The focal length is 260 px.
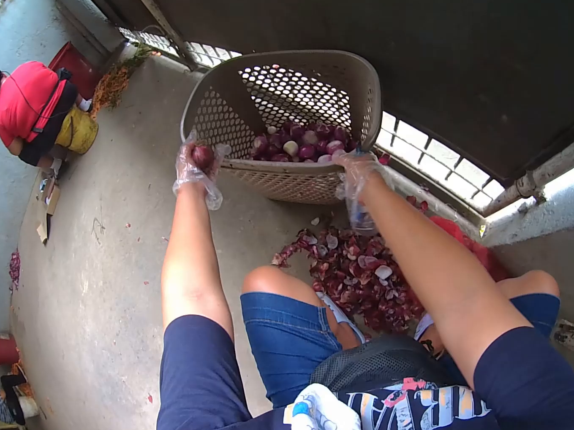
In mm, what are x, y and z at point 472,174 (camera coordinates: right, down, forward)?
(626, -144, 715)

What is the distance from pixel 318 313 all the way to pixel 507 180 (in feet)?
1.798

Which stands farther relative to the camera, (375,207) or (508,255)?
(508,255)

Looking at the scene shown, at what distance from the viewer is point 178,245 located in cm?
32.4

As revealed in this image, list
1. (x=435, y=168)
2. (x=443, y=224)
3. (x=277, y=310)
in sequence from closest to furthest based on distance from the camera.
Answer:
(x=277, y=310)
(x=443, y=224)
(x=435, y=168)

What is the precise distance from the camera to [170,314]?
10.15 inches

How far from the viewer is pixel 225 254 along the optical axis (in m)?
0.878

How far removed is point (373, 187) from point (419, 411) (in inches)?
11.40

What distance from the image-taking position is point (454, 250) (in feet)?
0.768

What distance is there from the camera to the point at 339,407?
0.193 metres

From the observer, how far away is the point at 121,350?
958 millimetres

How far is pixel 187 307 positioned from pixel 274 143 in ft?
2.086

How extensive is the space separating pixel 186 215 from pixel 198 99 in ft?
1.204

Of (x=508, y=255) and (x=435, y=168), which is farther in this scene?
(x=435, y=168)

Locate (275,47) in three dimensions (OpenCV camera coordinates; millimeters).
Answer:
(-52, -510, 674)

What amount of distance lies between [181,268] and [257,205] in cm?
61.6

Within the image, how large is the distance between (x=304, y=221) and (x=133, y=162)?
3.079 ft

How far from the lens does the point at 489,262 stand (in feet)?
1.899

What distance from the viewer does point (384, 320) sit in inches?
27.52

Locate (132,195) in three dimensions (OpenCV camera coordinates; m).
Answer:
(-0.738, -0.092, 1.077)

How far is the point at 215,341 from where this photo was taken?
23.2 cm

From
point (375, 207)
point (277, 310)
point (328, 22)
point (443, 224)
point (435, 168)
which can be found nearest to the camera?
point (375, 207)

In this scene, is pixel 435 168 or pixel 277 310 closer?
pixel 277 310
